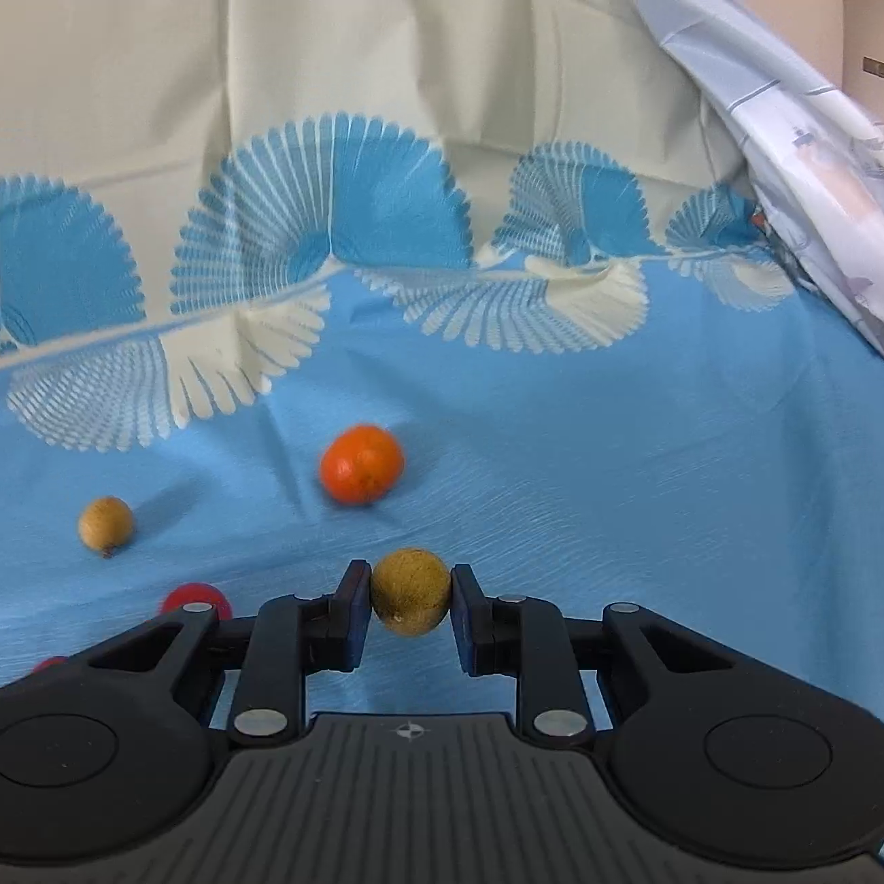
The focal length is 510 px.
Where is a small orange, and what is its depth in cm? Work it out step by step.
Pixel: (361, 465)
Edges: (330, 497), (392, 435)
Size in the image = sqrt((392 - 330)**2 + (497 - 435)**2) = 88 px
Real size ~ 3.9 cm
Depth = focal length * real size / size in the image = 510 * 3.9 / 88 = 22.6 cm
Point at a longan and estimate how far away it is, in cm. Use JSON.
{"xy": [410, 591], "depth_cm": 12.2}
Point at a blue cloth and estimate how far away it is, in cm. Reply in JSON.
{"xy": [655, 488], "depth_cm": 24.1}
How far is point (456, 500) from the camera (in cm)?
23.0
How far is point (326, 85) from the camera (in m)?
0.335
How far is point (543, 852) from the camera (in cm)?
3.6
